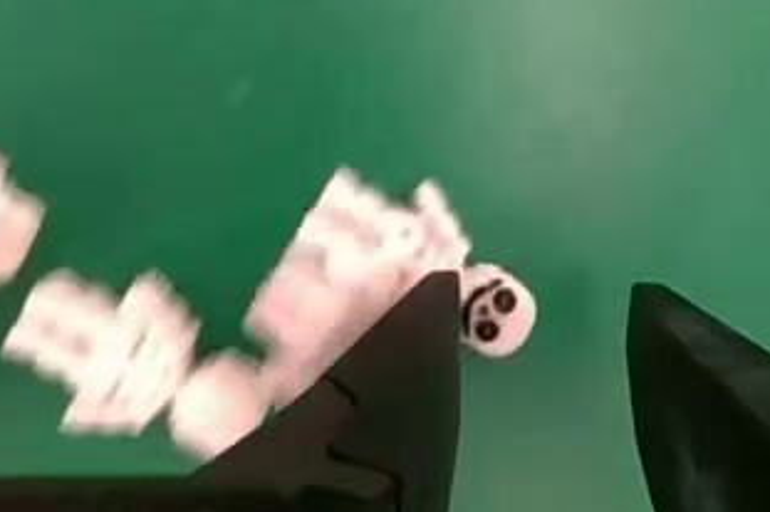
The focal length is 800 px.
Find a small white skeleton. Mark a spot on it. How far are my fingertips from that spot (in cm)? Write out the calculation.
Where the fingertips would meet: at (531, 317), depth ≈ 10.9 cm
Small white skeleton: at (110, 347), depth ≈ 10.5 cm
Ahead = object depth − fingertip depth = 10.5 − 10.9 = -0.4 cm
Right of the fingertips ≈ -5.6 cm
Down from the fingertips ≈ 0.3 cm
Distance = √(ahead² + right² + down²) = √((-0.4)² + (-5.6)² + 0.3²) = 5.6 cm
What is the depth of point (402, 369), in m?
0.079
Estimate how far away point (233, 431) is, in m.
0.105
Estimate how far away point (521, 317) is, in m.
0.119
